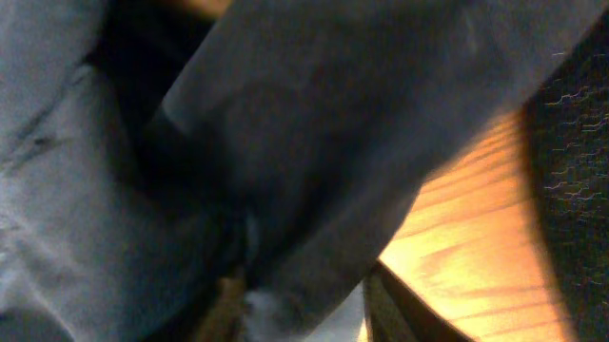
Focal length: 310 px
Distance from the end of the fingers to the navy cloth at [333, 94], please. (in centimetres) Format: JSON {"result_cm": 8.1}
